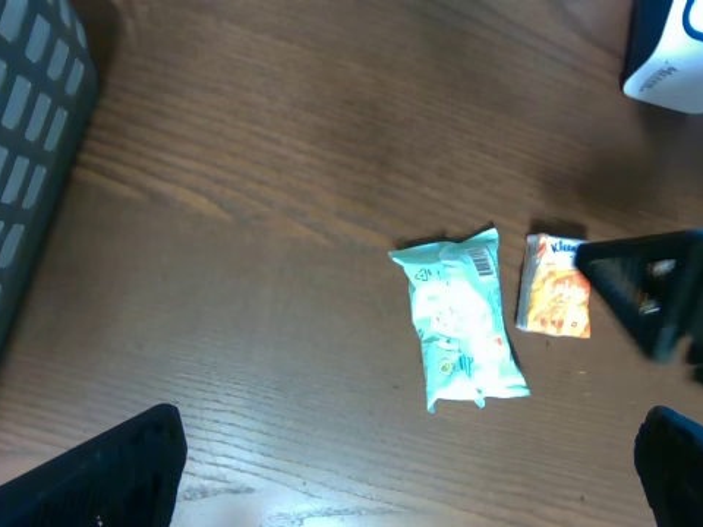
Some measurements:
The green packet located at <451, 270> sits 24.3cm from the gripper's fingertips.
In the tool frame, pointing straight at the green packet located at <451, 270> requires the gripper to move down.
